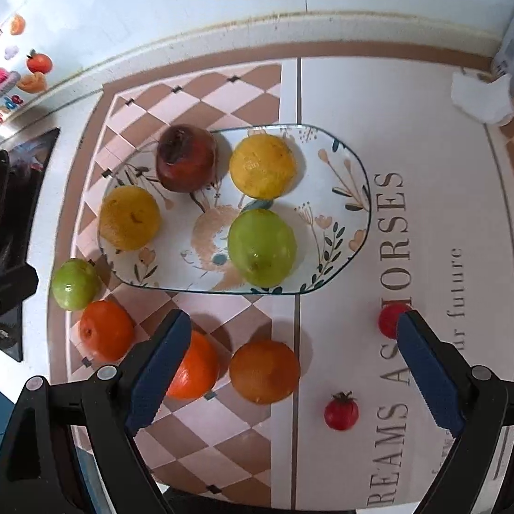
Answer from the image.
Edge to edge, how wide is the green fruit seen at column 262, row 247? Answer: 2.3 inches
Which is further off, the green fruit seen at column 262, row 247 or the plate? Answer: the plate
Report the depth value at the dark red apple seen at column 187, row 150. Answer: 8.8 inches
